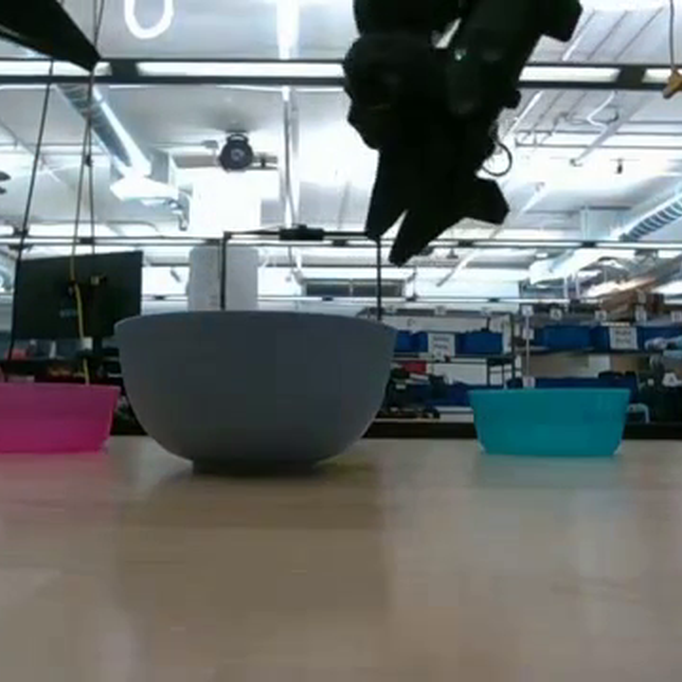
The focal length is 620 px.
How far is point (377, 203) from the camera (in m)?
0.413
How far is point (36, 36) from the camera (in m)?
0.431
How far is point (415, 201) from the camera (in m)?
0.457
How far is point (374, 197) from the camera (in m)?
0.415
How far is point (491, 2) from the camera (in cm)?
41.9
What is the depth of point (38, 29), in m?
0.430
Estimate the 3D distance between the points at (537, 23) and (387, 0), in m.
0.105
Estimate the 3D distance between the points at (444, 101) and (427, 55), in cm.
3.2
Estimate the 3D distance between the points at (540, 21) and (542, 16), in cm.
0.4
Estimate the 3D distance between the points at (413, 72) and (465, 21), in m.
0.117
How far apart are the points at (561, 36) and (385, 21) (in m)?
0.128
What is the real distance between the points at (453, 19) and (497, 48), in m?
0.066
